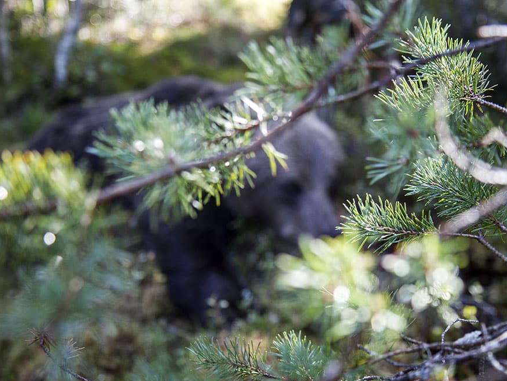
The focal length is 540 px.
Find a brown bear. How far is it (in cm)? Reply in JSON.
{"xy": [213, 225], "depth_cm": 246.7}
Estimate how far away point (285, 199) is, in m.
2.304
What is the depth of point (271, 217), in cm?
235.5
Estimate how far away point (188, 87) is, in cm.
274.2
